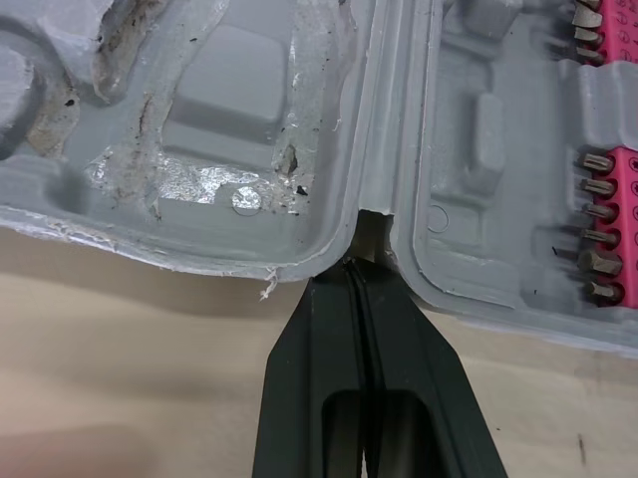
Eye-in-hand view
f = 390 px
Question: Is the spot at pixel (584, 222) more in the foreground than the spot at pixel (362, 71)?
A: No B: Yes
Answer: A

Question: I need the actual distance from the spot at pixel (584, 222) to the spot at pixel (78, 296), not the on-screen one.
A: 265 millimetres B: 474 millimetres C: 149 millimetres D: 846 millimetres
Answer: C

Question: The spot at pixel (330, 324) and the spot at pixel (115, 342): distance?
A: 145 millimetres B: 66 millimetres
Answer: B

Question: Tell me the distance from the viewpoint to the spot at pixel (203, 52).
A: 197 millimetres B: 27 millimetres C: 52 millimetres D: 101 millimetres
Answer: D

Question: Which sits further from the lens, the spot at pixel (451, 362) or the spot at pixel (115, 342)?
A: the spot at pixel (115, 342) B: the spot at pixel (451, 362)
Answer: A

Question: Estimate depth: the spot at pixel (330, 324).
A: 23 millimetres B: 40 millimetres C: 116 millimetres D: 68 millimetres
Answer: D

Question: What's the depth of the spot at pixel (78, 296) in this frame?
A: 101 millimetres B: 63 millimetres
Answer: A

